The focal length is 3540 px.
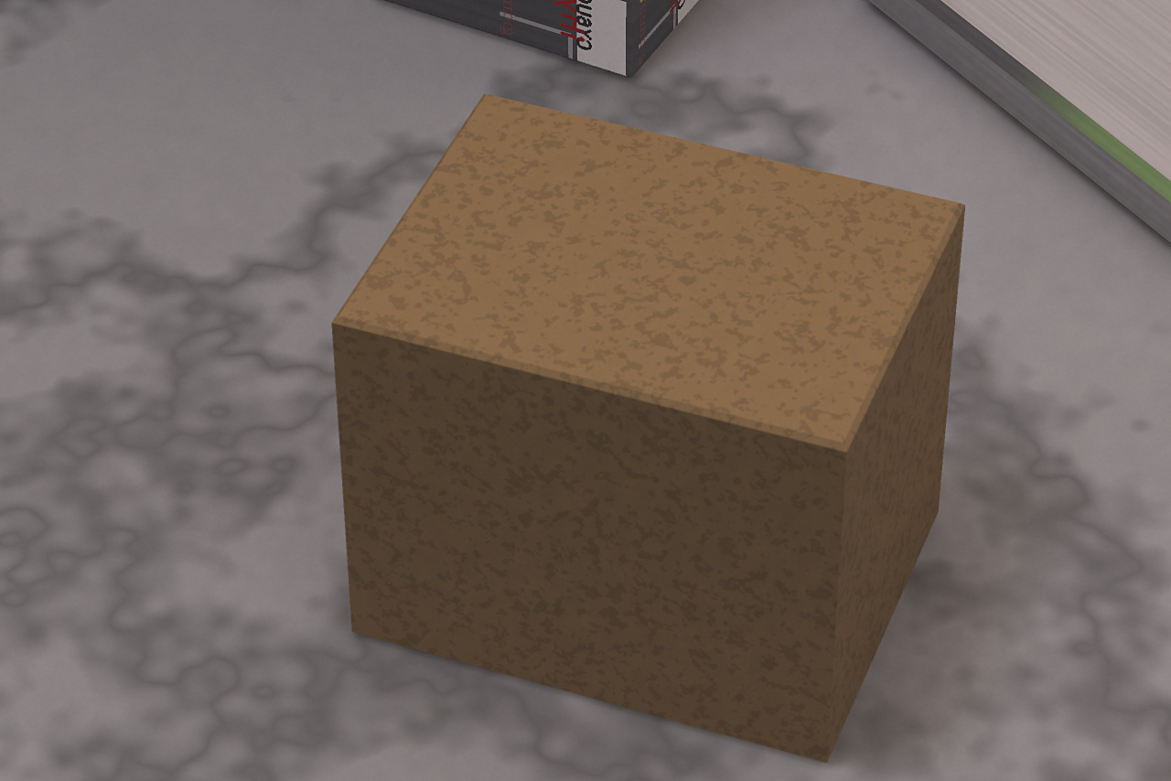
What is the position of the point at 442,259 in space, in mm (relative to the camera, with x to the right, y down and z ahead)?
(-21, -19, 508)

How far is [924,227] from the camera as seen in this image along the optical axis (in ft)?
1.685

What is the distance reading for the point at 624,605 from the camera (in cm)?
51.5

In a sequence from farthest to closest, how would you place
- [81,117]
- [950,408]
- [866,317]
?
[81,117] → [950,408] → [866,317]

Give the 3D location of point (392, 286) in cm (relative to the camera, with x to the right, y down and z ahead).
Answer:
(-2.8, -1.5, 50.4)

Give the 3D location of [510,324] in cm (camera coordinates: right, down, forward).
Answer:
(-1.1, -0.9, 49.8)

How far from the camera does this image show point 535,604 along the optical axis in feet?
1.711

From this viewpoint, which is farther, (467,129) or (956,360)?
(956,360)

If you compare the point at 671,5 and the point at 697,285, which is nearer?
the point at 697,285

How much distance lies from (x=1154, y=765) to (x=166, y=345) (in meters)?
0.180

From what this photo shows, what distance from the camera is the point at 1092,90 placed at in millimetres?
623

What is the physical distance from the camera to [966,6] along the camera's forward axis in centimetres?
64.2

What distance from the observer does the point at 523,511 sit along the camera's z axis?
51.0 cm

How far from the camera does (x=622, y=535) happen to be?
505 mm

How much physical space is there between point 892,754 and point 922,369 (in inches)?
2.26

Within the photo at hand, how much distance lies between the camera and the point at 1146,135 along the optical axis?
2.012 ft

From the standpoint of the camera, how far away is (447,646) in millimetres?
535

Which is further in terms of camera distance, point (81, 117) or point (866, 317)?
point (81, 117)

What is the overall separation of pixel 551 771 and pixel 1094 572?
94mm

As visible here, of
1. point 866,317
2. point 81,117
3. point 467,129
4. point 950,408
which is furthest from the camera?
point 81,117

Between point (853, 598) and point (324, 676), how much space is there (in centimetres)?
8.3

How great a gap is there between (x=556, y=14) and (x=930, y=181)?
7.6 centimetres

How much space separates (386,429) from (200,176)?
0.130 meters
